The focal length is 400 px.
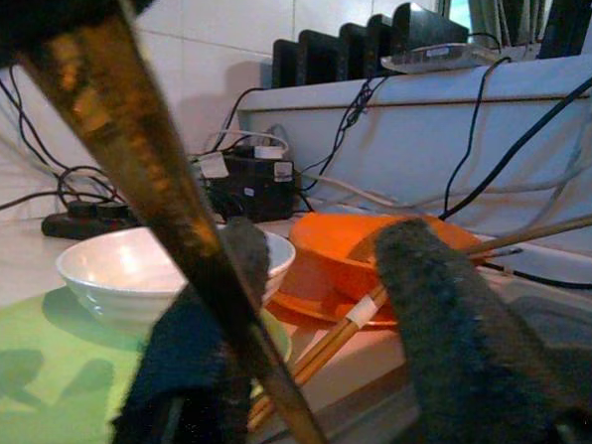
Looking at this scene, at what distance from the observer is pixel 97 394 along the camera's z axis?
0.698 ft

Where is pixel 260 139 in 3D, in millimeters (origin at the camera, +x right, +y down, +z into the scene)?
(-68, -160, 770)

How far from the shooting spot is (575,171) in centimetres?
35.5

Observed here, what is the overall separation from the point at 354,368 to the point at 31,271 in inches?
13.83

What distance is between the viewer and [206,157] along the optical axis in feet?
2.212

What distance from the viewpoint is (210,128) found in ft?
2.631

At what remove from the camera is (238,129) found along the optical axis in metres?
0.839

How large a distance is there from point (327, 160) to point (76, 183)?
41.4 centimetres

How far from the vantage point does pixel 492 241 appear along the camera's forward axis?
0.822ft

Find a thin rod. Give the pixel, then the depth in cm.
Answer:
(146, 158), 5.0 cm

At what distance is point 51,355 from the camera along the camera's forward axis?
0.250 meters

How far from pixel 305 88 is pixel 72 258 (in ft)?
1.614

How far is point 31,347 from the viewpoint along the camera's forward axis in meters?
0.258

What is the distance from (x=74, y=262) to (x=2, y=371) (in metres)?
0.078

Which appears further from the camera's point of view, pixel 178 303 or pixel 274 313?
pixel 274 313

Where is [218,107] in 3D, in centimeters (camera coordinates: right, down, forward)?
(-15.7, -23.1, 80.2)

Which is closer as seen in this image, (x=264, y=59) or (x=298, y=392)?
(x=298, y=392)

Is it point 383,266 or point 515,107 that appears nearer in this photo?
point 383,266
